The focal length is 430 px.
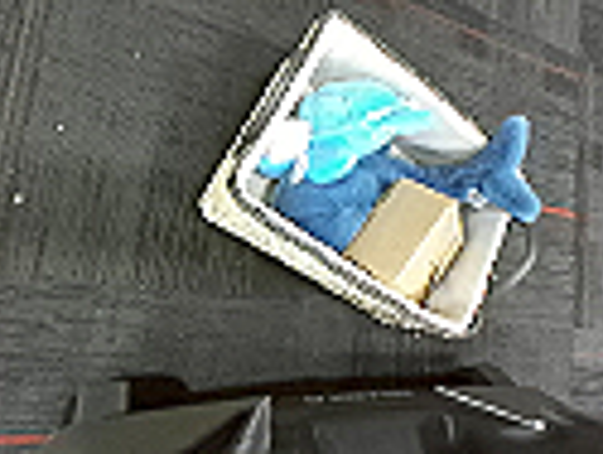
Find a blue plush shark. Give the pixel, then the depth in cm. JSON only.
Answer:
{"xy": [340, 118], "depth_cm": 55.2}

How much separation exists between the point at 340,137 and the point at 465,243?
0.27 m

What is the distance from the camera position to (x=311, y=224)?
0.56 meters

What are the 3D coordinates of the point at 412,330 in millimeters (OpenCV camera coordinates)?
(198, 185, 756)

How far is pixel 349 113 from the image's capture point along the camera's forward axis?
551mm

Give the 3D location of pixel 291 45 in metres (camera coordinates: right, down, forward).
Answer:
(-0.015, -0.299, 0.723)

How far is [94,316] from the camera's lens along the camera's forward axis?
57.5cm

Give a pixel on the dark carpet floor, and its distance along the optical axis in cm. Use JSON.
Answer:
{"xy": [79, 181], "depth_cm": 58.8}

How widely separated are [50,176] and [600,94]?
1159mm

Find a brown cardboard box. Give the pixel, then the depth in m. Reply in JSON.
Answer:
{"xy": [407, 234], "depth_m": 0.547}

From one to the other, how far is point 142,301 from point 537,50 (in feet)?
3.13

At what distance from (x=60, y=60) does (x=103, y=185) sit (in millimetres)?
175

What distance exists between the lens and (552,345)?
0.87 m

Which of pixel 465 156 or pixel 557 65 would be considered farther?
pixel 557 65

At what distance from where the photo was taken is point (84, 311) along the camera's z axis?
57.2cm

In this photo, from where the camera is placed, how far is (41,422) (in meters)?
0.54

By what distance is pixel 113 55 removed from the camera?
62.1cm

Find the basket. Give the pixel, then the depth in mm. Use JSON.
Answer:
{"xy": [315, 263], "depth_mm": 574}

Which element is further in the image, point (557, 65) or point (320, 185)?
point (557, 65)

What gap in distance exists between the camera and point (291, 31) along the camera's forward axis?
0.73 meters
